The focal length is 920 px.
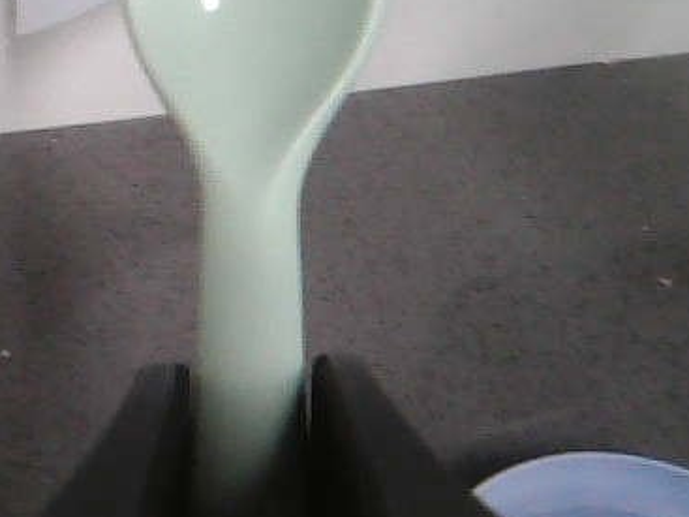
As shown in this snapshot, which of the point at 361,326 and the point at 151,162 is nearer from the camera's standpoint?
the point at 361,326

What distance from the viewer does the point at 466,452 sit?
0.451 metres

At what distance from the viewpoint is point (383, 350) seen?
479 millimetres

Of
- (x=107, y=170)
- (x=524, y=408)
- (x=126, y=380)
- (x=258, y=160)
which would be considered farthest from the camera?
(x=107, y=170)

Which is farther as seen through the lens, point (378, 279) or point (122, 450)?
point (378, 279)

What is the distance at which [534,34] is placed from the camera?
63.7 cm

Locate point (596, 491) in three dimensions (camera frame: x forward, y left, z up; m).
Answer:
(0.431, -0.109, -0.101)

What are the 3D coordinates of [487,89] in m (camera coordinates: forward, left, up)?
(0.641, -0.097, 0.116)

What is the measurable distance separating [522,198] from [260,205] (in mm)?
474

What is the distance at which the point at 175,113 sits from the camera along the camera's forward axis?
12.2 centimetres

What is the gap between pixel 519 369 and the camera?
19.26 inches

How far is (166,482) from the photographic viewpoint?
8.8 cm

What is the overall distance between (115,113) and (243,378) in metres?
0.465

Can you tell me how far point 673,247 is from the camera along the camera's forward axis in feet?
1.878

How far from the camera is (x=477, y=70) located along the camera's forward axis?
645 mm

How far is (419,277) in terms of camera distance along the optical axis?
0.517m

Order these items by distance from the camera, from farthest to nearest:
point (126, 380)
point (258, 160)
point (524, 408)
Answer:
1. point (524, 408)
2. point (126, 380)
3. point (258, 160)

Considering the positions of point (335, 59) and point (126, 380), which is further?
point (126, 380)

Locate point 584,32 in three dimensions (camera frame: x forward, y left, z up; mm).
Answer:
(657, -166, 157)

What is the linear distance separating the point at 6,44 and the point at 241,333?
420mm

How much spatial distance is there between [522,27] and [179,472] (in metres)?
0.583

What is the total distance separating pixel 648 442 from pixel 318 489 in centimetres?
42.2

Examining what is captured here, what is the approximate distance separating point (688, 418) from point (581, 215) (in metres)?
0.137
